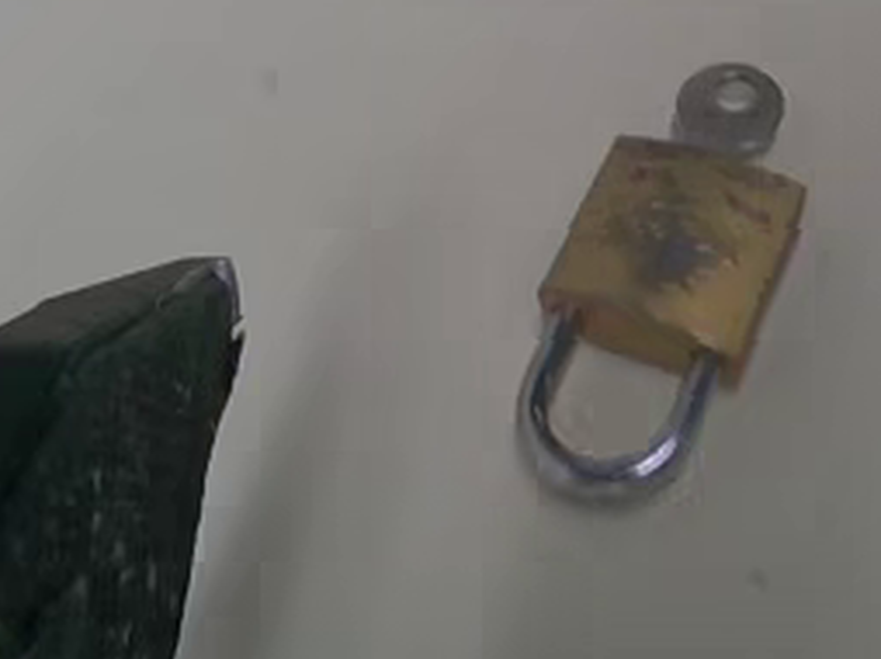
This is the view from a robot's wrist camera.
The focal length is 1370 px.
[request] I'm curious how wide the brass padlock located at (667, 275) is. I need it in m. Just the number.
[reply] 0.024
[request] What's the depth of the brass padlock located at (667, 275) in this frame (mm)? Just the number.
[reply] 151
